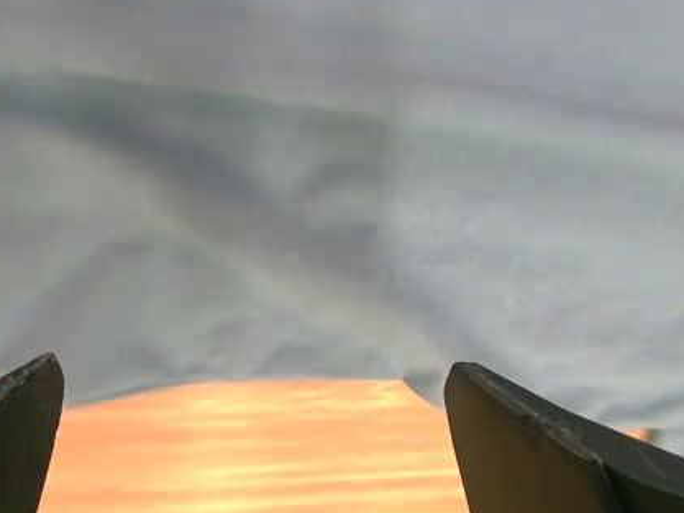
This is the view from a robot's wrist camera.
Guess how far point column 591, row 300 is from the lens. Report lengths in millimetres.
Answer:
~258 mm
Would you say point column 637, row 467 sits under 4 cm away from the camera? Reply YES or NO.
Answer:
NO
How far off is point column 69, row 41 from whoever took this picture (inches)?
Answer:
~7.6 in
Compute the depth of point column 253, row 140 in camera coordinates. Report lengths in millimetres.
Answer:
~213 mm
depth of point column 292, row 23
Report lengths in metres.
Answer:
~0.206 m
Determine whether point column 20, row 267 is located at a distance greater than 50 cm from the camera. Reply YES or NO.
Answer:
NO
